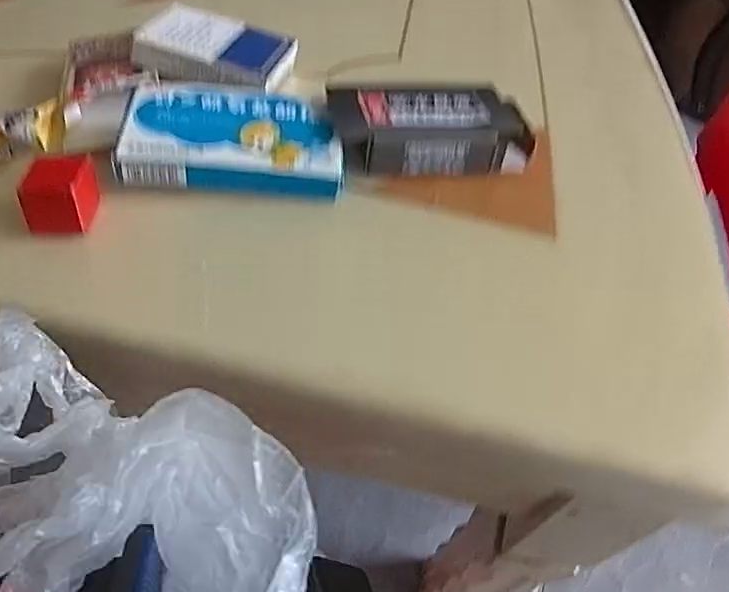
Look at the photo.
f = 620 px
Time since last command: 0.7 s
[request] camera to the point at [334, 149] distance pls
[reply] Its depth is about 0.304 m.
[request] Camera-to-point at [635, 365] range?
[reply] I'd estimate 0.274 m.
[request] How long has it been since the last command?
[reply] It has been 0.7 s since the last command.
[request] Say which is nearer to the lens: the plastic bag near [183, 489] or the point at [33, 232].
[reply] The plastic bag near [183, 489], by the look of it.
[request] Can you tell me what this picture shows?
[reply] It shows a slightly blurry view of a pale tabletop with several small boxes and a red cube on it, and a translucent plastic bag in the foreground.
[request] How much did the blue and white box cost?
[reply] I can't tell what it cost from the photo.
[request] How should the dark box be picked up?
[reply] Grip it gently by its sides so the cardboard isn't crushed, and keep it level because one end looks open.
